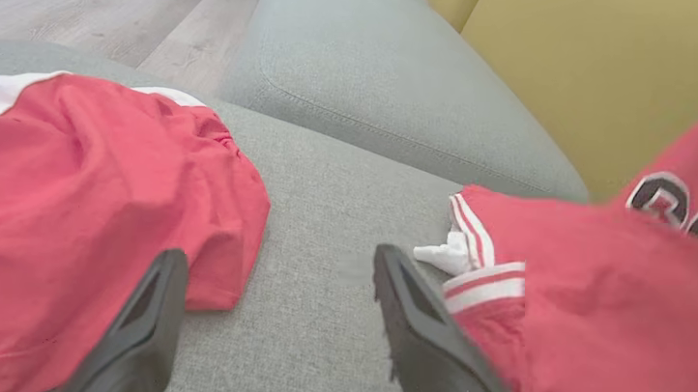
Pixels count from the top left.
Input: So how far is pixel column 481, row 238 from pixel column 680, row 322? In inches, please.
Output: About 5 in, straight-line.
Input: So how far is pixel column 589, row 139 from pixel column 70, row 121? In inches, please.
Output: About 33 in, straight-line.
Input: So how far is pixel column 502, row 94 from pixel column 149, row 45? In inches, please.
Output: About 38 in, straight-line.
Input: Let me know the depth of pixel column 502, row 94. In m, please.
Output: Looks like 0.94 m.
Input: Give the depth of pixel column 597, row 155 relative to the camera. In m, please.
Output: 0.84 m, roughly.
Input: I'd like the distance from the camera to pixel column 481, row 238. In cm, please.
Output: Pixel column 481, row 238 sits about 32 cm away.
